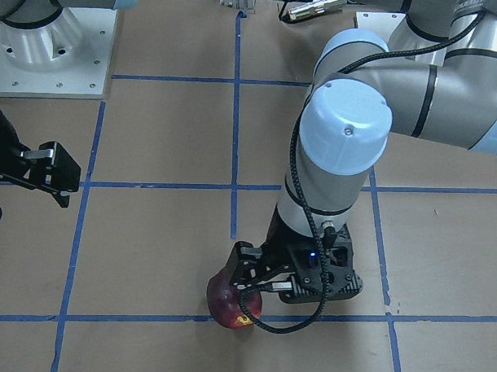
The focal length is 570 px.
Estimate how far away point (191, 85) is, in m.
1.084
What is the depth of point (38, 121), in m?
1.028
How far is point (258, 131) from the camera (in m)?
1.033
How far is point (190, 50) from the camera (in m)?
1.128
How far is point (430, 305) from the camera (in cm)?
88.0
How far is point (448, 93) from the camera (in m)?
0.551
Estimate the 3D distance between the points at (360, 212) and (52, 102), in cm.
59.7
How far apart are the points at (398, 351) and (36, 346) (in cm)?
52.5
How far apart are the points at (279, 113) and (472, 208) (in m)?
0.386
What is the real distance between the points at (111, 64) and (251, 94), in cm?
27.7
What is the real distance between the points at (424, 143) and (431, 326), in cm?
35.5
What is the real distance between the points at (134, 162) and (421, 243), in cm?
51.0
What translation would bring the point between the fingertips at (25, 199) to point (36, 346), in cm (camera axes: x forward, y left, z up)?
17.8, 6.4, -20.1
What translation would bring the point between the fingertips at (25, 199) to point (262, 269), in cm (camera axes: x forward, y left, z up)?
3.9, -26.6, -8.1
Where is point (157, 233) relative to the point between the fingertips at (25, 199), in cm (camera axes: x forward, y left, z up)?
27.7, -9.0, -3.8
